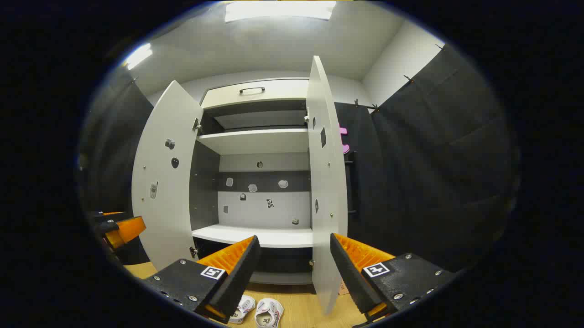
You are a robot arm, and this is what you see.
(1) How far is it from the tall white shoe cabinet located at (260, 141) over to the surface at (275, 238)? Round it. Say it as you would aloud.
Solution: Nineteen inches
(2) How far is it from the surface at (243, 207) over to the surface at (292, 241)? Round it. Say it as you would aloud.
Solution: Fifteen inches
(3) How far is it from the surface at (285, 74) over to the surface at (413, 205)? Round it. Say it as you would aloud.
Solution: Ninety-three inches
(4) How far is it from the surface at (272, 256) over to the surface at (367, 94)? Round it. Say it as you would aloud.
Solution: Ninety-nine inches
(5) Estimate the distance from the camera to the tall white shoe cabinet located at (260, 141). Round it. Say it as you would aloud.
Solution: Twenty-five inches
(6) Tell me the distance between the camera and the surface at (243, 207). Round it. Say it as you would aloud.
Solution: Twenty-nine inches
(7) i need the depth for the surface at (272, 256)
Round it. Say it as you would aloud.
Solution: Twenty-six inches
